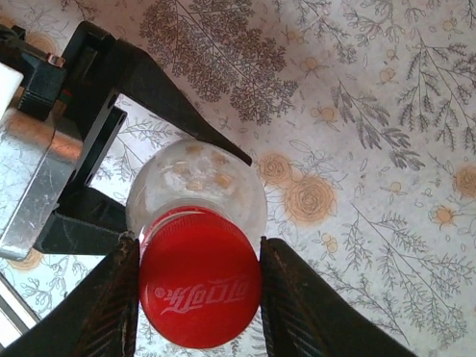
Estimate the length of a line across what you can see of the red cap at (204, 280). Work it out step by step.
True size ≈ 2.9 cm
Edge pixels: (139, 280), (261, 280)
Apparent size = 261 − 139 = 122 px
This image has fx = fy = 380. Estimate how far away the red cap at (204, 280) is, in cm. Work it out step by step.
Depth = focal length × true size / apparent size = 380 × 2.9 / 122 = 9.0 cm
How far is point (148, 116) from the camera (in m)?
0.339
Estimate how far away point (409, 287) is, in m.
0.331
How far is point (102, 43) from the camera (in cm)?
15.6
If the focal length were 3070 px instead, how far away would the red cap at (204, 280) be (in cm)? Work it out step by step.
Depth = focal length × true size / apparent size = 3070 × 2.9 / 122 = 73.0 cm
